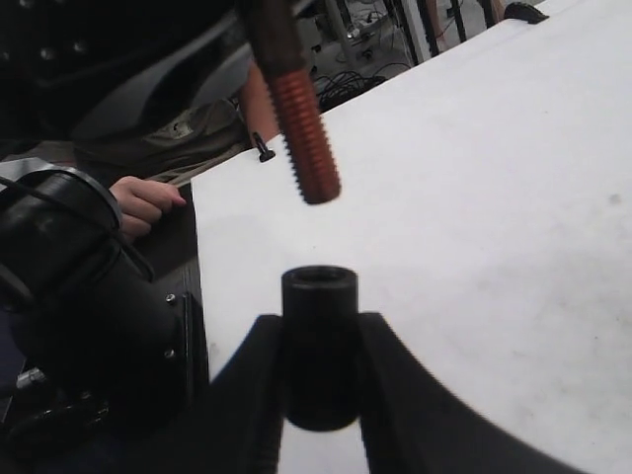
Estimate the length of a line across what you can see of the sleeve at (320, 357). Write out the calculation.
Physical span ≈ 3.8 cm
Edge pixels: (320, 266), (320, 431)
Span in the image = 431 − 266 = 165 px
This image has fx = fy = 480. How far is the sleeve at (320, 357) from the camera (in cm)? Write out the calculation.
Depth = focal length × physical span ÷ span in the image = 480 × 3.8 ÷ 165 = 11.1 cm
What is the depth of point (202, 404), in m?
0.08
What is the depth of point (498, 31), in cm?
67.6
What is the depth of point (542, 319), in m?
0.30
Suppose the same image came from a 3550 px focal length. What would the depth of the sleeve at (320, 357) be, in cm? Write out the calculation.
Depth = focal length × physical span ÷ span in the image = 3550 × 3.8 ÷ 165 = 81.8 cm
